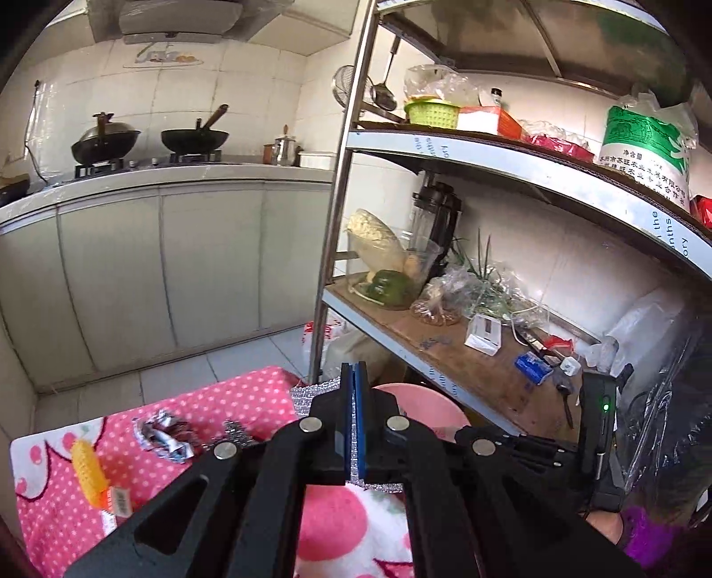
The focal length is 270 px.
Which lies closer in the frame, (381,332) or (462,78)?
(462,78)

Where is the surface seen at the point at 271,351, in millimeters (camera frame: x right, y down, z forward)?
(-370, 221, 1187)

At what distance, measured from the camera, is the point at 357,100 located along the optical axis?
0.498 m

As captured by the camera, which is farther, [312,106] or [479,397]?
[312,106]

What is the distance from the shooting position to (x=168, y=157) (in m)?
0.958

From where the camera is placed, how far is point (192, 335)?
3.205ft

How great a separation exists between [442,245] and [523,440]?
1.733ft

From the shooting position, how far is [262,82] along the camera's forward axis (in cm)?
109.0

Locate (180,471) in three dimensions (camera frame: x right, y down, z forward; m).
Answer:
(-0.207, 0.202, 0.233)

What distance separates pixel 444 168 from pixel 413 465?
0.876 metres

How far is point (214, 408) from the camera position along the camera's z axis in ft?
1.070

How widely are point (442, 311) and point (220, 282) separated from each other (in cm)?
81.8

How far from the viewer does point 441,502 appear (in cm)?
4.7

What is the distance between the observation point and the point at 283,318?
1277 mm

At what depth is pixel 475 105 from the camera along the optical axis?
1.219 ft

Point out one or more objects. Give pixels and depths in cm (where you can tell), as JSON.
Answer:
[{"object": "silvery-grey mesh scouring cloth", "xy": [307, 396]}, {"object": "pink polka-dot cloth-covered table", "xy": [214, 400], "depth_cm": 33.5}]

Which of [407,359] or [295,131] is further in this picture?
[295,131]

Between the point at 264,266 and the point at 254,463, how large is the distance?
1083 millimetres
